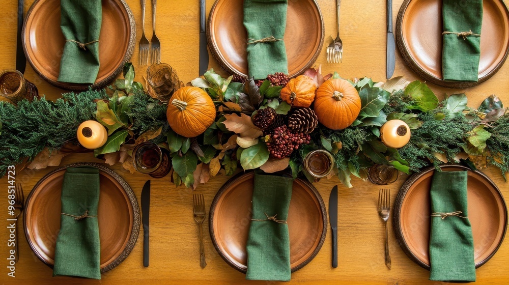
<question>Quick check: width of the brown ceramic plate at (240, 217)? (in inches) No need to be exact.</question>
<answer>approximately 12 in</answer>
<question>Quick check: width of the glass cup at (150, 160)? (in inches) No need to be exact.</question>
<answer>approximately 3 in</answer>
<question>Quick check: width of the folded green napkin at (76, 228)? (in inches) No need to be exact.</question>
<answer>approximately 4 in</answer>
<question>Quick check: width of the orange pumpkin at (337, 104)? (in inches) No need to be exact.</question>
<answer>approximately 4 in</answer>
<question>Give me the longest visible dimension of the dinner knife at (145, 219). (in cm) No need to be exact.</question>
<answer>approximately 21 cm</answer>
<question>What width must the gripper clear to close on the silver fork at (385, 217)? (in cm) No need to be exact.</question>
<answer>approximately 2 cm</answer>
